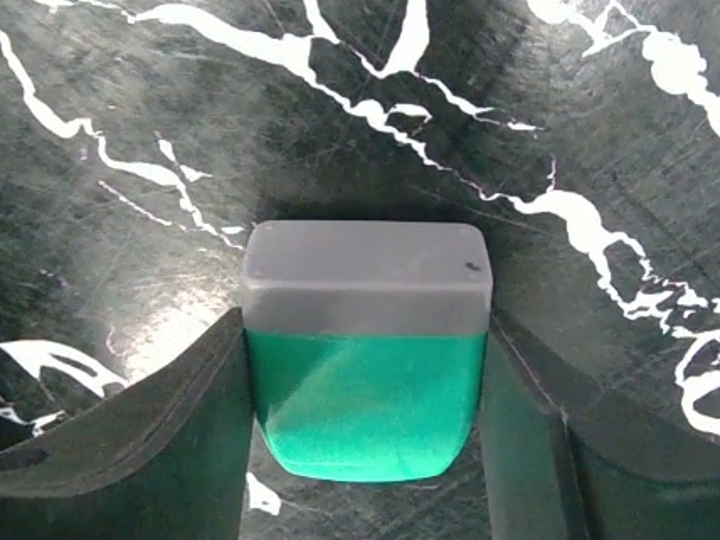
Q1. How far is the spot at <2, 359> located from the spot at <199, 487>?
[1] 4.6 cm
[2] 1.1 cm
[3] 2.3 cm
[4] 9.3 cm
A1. 4

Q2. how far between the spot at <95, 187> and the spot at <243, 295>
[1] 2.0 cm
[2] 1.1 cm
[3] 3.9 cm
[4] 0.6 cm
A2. 3

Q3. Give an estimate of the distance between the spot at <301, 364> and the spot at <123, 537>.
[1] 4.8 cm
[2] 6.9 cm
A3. 2

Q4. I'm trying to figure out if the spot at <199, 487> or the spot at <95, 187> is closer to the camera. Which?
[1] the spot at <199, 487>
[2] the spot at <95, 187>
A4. 1

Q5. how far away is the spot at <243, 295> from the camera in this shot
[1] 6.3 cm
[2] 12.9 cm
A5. 2

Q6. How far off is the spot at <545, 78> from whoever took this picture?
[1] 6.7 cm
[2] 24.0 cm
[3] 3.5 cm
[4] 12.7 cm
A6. 4

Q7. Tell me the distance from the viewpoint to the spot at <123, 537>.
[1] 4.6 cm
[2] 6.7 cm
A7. 2

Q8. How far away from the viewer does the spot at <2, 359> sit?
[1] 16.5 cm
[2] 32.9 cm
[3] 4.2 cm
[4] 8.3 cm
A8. 1

